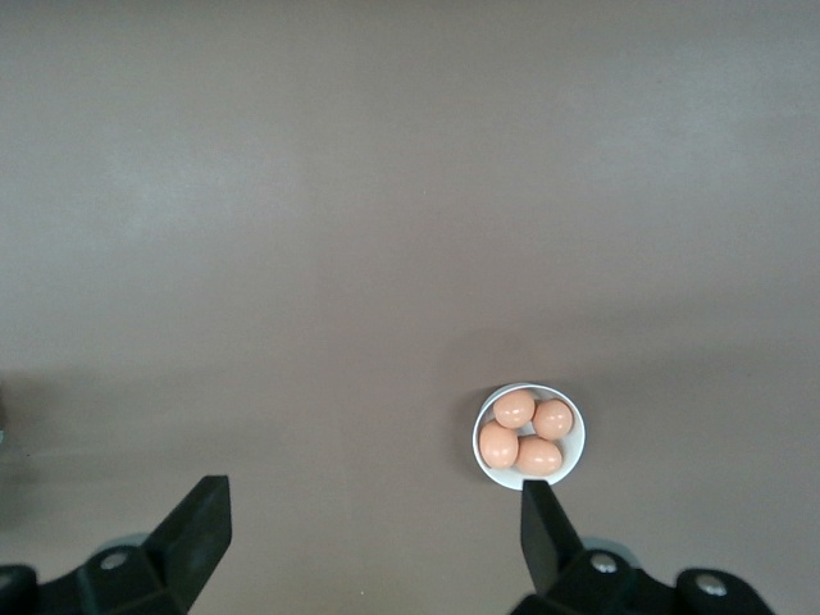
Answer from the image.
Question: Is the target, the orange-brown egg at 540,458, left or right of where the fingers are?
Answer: right

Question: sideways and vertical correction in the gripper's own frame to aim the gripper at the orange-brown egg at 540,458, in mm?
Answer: 148 millimeters to the right and 137 millimeters down

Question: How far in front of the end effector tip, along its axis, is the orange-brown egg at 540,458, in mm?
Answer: 342 millimeters

